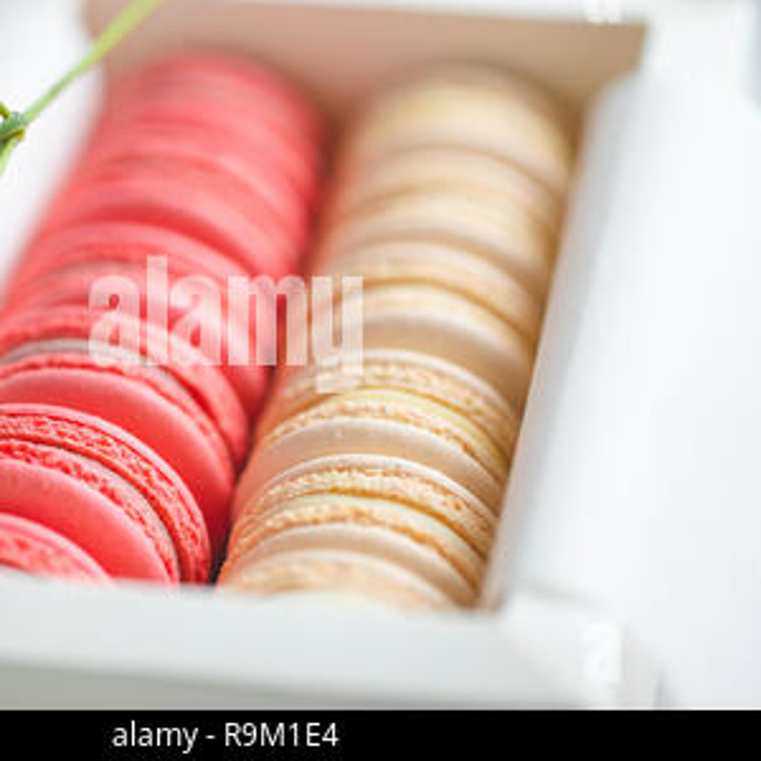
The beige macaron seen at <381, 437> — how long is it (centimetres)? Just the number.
3.9

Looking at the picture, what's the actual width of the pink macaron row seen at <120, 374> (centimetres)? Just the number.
4.7

